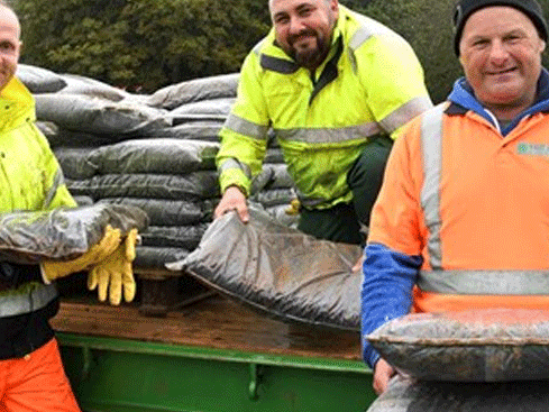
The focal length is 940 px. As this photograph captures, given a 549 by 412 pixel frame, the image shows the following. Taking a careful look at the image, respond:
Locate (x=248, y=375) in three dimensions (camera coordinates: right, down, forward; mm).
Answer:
(-87, 569, 3171)

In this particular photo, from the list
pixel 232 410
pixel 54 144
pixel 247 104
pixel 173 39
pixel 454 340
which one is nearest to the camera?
pixel 454 340

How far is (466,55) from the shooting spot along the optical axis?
2.24 m

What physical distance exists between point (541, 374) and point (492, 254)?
352mm

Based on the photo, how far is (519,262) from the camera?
7.21ft

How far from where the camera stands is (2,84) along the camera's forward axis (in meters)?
3.22

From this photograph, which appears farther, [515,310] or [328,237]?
[328,237]

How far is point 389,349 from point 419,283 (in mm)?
370

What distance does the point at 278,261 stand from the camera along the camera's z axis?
3480 millimetres

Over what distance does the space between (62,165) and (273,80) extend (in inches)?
46.9

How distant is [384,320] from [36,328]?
1454 mm

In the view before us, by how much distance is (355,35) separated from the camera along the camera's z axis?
3557 millimetres

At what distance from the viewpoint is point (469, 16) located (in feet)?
7.35

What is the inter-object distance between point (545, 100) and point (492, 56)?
0.18 meters

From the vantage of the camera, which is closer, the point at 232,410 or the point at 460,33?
the point at 460,33

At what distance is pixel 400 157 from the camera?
7.73 feet

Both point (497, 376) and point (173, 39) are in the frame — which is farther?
point (173, 39)

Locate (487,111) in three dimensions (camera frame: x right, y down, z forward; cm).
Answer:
(51, -22, 226)

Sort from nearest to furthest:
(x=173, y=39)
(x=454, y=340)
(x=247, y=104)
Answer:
(x=454, y=340)
(x=247, y=104)
(x=173, y=39)

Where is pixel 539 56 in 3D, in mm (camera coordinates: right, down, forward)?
(621, -350, 2233)

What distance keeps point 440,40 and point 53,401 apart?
103 ft

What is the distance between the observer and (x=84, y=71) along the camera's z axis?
29.0 metres

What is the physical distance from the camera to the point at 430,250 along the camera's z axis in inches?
90.6
